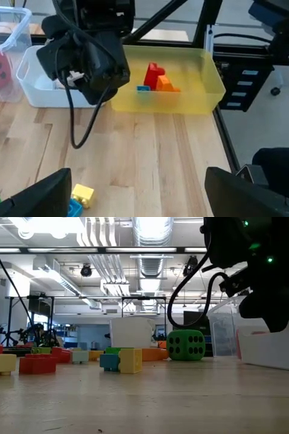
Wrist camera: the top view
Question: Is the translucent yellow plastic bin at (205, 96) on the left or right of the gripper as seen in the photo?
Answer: Right

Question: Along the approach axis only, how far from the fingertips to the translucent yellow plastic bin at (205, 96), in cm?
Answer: 41.1 centimeters

